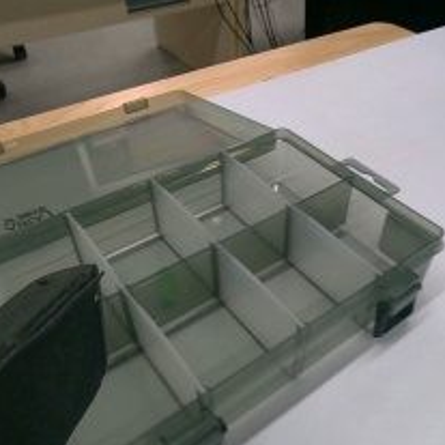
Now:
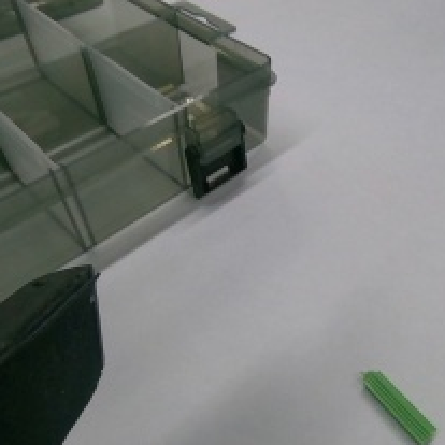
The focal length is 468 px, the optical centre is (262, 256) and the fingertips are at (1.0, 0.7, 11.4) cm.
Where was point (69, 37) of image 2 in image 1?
[275, 195]
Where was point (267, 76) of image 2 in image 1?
[440, 244]
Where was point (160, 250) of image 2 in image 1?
[350, 382]
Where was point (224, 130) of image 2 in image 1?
[408, 289]
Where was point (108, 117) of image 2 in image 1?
[292, 255]
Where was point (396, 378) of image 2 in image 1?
out of view
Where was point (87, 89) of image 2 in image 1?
[280, 233]
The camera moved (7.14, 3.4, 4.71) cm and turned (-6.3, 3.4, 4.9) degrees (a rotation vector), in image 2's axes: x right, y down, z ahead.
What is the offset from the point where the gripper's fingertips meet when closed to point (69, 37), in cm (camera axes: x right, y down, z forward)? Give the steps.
In image 1: (275, 195)
Lens distortion: small
With the camera's turn undone = (275, 195) rotated by (6.3, -3.4, -4.9) degrees = (240, 142)
Parallax in x = 240 - 69 = 171 px
Pixels from centre = 240 - 262 = -22 px
Depth = (focal length * move right - pixels from centre * move ahead) / parallax = (468 * 7.14 - (-22) * 4.71) / 171 = (3341.52 - (-103.62)) / 171 = 3445.14 / 171 = 20.1 cm
Right of the camera = (x - centre x) * depth / focal length = (69 - 262) * 20.1 / 468 = -8.3 cm
Down from the camera = (y - centre y) * depth / focal length = (37 - 256) * 20.1 / 468 = -9.4 cm
From the fingertips = (right, down, depth) - fingertips = (-8.3, -9.4, 20.1) - (1.0, 0.7, 11.4) = (-9.3, -10.1, 8.7) cm
If I closed now, would that point be between the fingertips? no
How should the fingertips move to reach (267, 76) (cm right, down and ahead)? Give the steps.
In image 1: (440, 244)
Lens distortion: small
With the camera's turn undone = (440, 244) rotated by (6.3, -3.4, -4.9) degrees = (407, 179)
Parallax in x = 407 - 267 = 140 px
Pixels from centre = 407 - 262 = 145 px
Depth = (focal length * move right - pixels from centre * move ahead) / parallax = (468 * 7.14 - 145 * 4.71) / 140 = (3341.52 - 682.95) / 140 = 2658.57 / 140 = 19.0 cm
Right of the camera = (x - centre x) * depth / focal length = (267 - 262) * 19.0 / 468 = 0.2 cm
Down from the camera = (y - centre y) * depth / focal length = (76 - 256) * 19.0 / 468 = -7.3 cm
From the fingertips = (right, down, depth) - fingertips = (0.2, -7.3, 19.0) - (1.0, 0.7, 11.4) = (-0.8, -8.0, 7.6) cm
If I closed now, would that point be between the fingertips? no
